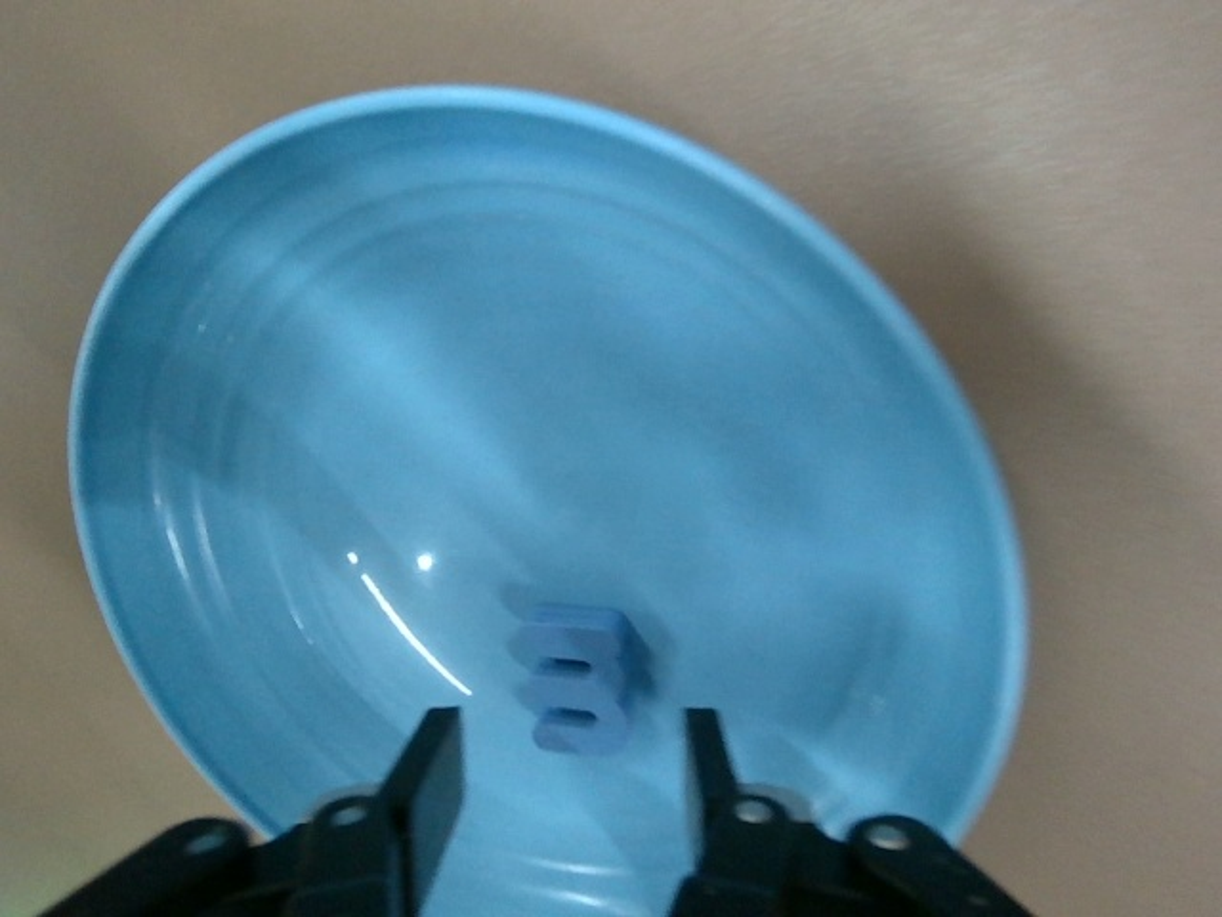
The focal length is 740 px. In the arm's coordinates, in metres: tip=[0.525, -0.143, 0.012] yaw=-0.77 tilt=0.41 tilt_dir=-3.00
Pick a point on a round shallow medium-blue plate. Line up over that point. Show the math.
Round shallow medium-blue plate: pixel (289, 383)
Where the gripper would land: (580, 723)
Offset right in the picture ≈ -0.065 m
Offset up in the picture ≈ 0.077 m
Picture right, in the arm's axes = (cos(yaw), sin(yaw)) = (cos(-0.77), sin(-0.77)) = (0.718, -0.696)
Picture up, in the arm's axes = (-sin(yaw), cos(yaw)) = (0.696, 0.718)
Move = offset right * picture right + offset up * picture up = -0.065 * (0.718, -0.696) + 0.077 * (0.696, 0.718) = (0.007, 0.101) m
Target = tip + move = (0.525, -0.143) + (0.007, 0.101) = (0.532, -0.042) m
Length of the move = sqrt(0.007^2 + 0.101^2) = 0.101 m
Lined up before the move (within 0.02 m)? 0.101 >= 0.02, so no
